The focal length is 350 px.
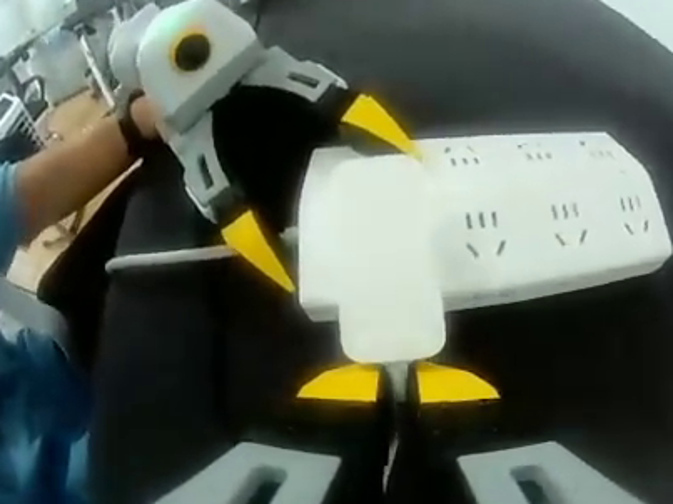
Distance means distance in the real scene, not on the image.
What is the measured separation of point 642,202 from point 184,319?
0.263 m

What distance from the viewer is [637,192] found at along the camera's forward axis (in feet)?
0.461

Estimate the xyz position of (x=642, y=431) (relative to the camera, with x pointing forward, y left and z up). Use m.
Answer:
(0.107, -0.140, -0.098)

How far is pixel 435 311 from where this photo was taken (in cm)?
10.0

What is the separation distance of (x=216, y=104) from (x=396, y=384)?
0.626 feet

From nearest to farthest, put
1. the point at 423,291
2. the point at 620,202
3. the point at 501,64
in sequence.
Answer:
1. the point at 423,291
2. the point at 620,202
3. the point at 501,64

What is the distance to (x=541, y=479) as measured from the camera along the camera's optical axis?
0.155 ft

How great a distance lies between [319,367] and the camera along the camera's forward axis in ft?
0.532

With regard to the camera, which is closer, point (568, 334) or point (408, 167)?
point (408, 167)

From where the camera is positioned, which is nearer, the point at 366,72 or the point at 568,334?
the point at 568,334

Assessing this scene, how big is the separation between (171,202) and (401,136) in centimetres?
17.2

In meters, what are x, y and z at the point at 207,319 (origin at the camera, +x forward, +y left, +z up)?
(0.185, 0.072, -0.038)

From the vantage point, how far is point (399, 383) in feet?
0.340

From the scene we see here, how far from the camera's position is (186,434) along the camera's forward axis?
0.496ft

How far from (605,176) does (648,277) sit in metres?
0.069

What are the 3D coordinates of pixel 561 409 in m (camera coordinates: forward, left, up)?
(0.127, -0.098, -0.078)

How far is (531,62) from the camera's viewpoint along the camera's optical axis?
0.909ft

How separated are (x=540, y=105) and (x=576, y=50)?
0.514ft

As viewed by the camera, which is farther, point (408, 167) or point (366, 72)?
point (366, 72)

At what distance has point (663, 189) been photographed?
174 millimetres

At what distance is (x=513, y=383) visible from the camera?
14.0 centimetres

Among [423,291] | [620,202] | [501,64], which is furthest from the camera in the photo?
[501,64]

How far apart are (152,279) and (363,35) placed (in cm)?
32.5
